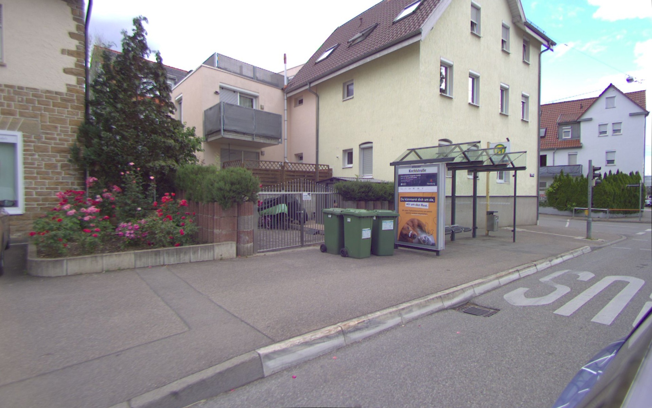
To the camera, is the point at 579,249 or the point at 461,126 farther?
the point at 461,126

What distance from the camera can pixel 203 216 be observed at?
8.10m

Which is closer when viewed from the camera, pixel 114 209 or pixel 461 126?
pixel 114 209

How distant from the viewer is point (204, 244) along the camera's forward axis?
22.8ft

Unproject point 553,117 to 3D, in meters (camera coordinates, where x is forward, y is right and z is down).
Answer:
(39.87, 27.41, -9.38)

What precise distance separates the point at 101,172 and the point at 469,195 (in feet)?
44.8

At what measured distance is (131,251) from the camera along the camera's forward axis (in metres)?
6.09

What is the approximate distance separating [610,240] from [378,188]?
9643 millimetres

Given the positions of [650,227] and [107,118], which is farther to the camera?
[650,227]

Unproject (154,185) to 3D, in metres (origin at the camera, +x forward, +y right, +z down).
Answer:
(9.83, -4.87, -0.40)

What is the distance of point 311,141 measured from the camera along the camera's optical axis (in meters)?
17.9

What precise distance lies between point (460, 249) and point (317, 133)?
33.7ft

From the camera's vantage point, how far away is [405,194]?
878 centimetres

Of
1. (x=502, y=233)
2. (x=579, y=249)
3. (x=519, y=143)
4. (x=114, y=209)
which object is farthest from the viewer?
(x=519, y=143)

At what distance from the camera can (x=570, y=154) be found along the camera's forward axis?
36.6 meters

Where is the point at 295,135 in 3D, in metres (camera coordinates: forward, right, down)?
(19.13, -1.47, -3.55)

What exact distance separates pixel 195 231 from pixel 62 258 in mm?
2294

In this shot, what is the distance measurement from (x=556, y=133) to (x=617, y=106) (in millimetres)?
5595

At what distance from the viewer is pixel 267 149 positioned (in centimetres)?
1830

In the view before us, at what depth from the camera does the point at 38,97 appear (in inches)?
356

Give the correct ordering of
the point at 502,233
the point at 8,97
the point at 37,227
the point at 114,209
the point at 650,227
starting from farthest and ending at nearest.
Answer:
the point at 650,227 → the point at 502,233 → the point at 8,97 → the point at 114,209 → the point at 37,227

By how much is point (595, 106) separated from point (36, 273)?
45661 millimetres

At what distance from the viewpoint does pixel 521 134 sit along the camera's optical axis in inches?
679
